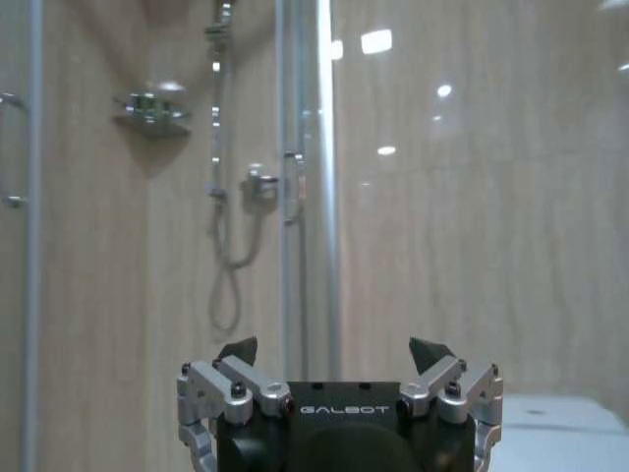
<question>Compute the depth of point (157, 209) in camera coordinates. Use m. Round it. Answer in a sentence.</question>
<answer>The depth of point (157, 209) is 1.5m.</answer>
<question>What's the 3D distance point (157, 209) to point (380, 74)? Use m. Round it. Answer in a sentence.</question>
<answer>From point (157, 209) to point (380, 74) it is 1.1m.</answer>
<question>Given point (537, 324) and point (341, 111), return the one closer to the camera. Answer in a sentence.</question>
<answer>Between point (341, 111) and point (537, 324), the nearer to the camera turns out to be point (537, 324).</answer>
